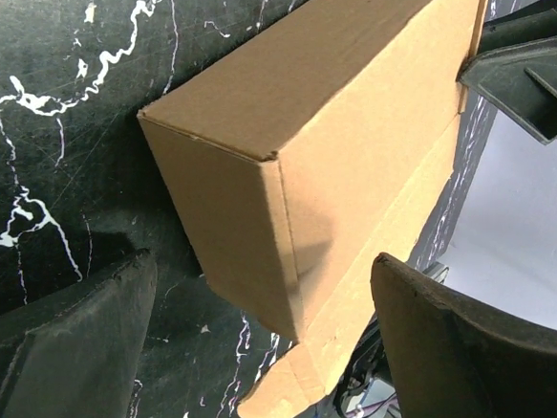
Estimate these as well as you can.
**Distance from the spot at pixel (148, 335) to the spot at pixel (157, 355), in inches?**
Roughly 0.6 inches

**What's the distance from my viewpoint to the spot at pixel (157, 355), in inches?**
Roughly 7.1 inches

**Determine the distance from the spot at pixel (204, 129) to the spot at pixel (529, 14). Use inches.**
Roughly 8.8 inches

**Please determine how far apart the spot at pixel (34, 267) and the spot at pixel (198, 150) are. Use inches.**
Roughly 2.4 inches

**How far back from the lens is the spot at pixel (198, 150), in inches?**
Roughly 4.6 inches

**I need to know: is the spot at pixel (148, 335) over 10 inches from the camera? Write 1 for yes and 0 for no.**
0

